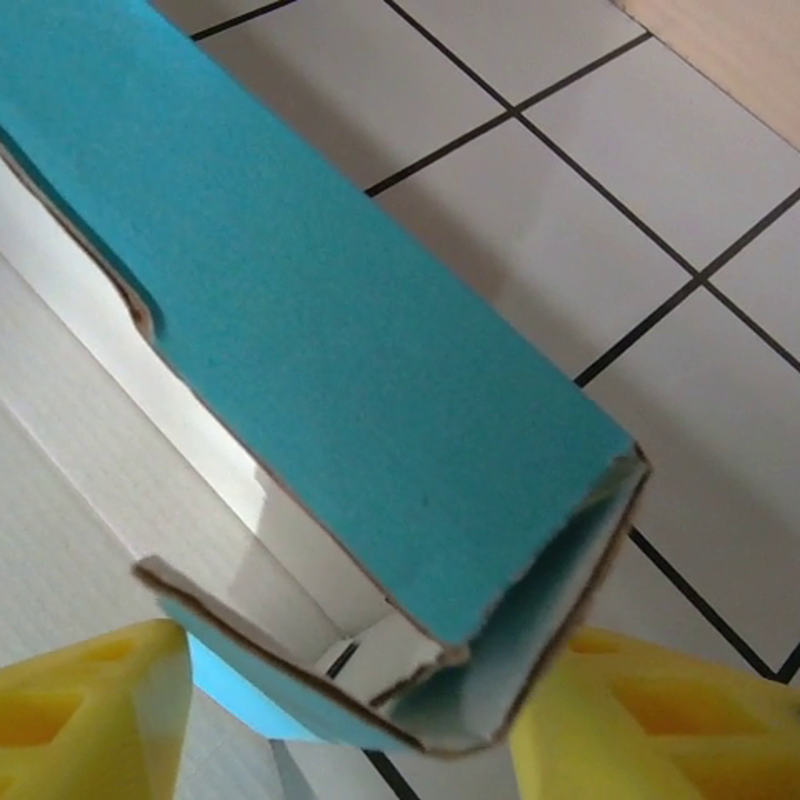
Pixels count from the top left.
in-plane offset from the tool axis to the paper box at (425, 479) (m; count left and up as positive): [-0.011, 0.024]
